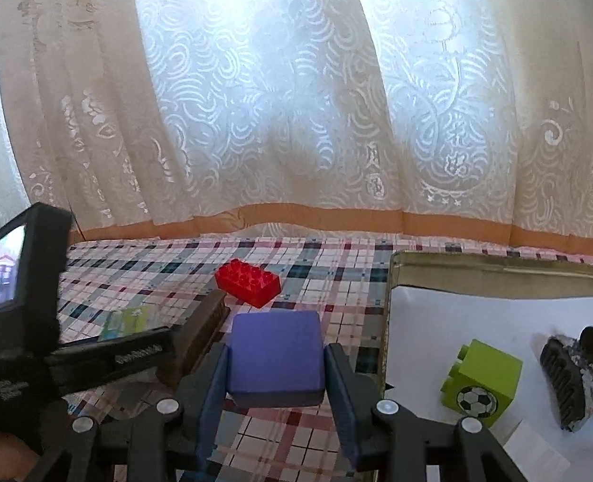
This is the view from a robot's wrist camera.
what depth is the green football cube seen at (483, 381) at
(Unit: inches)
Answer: 4.6 inches
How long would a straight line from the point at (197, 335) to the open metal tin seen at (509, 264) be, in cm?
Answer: 26.5 centimeters
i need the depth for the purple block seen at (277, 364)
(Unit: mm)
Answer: 105 millimeters
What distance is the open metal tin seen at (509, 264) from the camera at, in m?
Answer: 0.201 meters
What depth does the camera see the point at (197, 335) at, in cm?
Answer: 20.6 centimeters
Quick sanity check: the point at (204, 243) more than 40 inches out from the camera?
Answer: nope
